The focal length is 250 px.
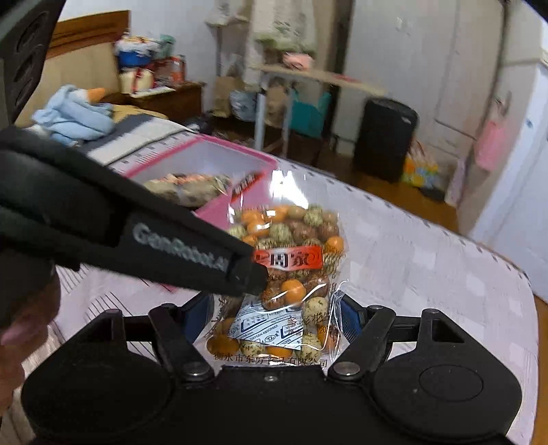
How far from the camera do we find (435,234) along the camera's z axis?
0.52 meters

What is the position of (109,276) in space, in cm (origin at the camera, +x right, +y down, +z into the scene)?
(-27.1, 6.6, 36.3)

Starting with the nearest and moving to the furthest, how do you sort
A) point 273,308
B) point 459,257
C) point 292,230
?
1. point 273,308
2. point 292,230
3. point 459,257

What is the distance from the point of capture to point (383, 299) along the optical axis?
1.227 ft

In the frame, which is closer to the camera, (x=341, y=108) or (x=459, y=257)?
(x=459, y=257)

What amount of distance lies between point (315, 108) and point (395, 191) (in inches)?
29.41

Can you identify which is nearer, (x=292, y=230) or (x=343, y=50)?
(x=292, y=230)

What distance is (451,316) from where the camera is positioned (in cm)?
34.7

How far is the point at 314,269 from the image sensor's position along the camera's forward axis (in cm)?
14.1

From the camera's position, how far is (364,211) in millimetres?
564

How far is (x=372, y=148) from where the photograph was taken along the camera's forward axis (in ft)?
4.94

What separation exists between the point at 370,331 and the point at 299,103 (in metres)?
1.59

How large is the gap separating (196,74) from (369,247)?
180.9 centimetres

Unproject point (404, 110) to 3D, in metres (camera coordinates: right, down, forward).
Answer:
(0.816, -0.782, 1.274)

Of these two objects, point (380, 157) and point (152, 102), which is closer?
point (152, 102)

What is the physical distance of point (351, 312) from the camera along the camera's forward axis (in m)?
0.11

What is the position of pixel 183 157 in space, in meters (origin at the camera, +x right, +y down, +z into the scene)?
(-0.190, -0.173, 0.513)

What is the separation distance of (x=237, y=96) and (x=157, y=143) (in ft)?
3.58

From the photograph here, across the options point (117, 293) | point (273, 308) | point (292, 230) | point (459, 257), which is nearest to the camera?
point (273, 308)

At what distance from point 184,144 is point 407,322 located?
52.7 centimetres

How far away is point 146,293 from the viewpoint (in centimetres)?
35.1

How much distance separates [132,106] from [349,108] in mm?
1376

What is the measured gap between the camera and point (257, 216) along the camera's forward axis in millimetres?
170
